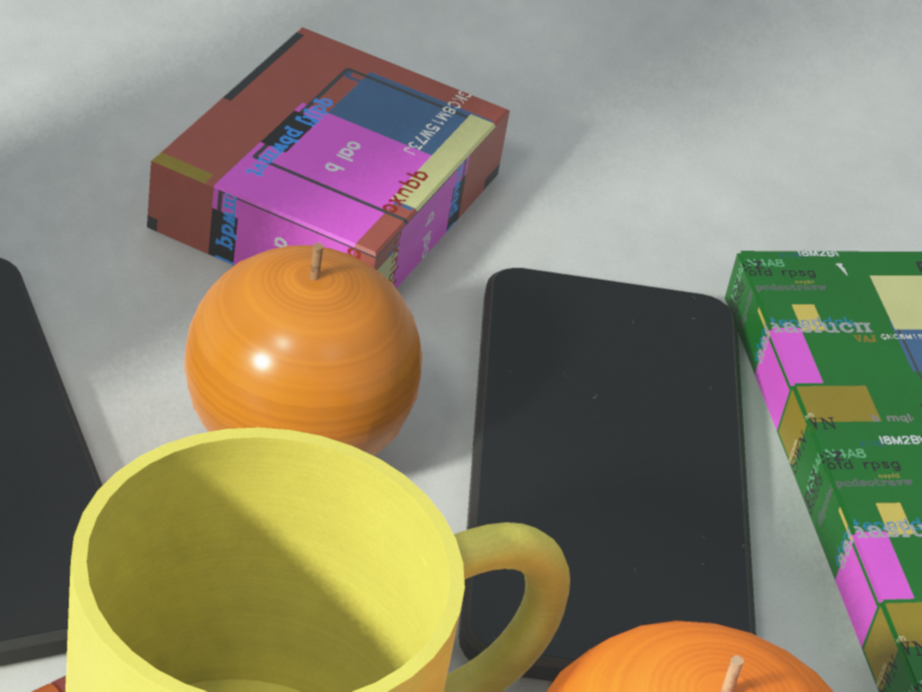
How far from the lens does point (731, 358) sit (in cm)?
64.4

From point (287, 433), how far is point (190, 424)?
0.123m

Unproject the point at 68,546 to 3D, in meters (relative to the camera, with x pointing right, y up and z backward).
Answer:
(-0.096, -0.049, -0.554)

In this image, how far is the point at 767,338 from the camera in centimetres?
64.2

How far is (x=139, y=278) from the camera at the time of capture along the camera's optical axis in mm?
647

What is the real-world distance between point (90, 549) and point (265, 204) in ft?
0.647

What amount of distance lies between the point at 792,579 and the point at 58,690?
194 millimetres

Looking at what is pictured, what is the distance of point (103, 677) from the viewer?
441 millimetres

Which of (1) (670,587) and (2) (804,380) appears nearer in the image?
(1) (670,587)

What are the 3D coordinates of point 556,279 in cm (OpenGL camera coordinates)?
(2.8, 1.9, -66.0)

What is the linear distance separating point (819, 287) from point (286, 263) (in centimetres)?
17.1

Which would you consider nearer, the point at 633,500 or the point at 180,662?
the point at 180,662

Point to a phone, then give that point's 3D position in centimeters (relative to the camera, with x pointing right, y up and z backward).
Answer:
[610, 458], at (4.0, -3.0, -60.6)

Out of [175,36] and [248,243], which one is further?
[175,36]

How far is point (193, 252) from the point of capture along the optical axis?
65.9 centimetres

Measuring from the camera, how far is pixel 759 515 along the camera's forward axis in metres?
0.609

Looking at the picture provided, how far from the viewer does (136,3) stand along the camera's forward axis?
2.474 ft

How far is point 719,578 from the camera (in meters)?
0.577
